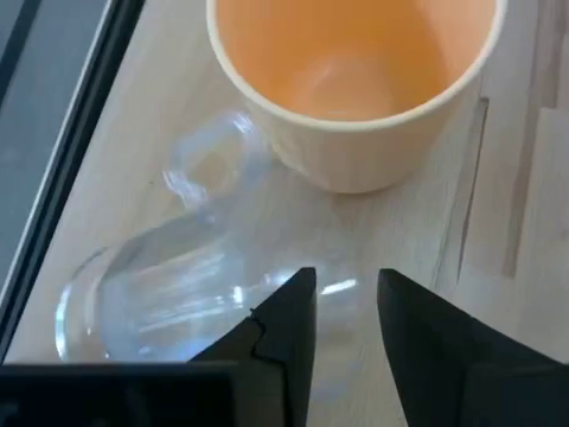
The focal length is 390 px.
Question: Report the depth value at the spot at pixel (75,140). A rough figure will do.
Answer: about 38 cm

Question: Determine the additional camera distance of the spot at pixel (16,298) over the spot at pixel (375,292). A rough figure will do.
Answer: about 18 cm

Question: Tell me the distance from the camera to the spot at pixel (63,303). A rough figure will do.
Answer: about 20 cm

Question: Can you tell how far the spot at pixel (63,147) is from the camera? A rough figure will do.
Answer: about 38 cm

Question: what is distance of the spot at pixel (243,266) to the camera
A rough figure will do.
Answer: about 19 cm

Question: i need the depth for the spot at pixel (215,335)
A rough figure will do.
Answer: about 19 cm

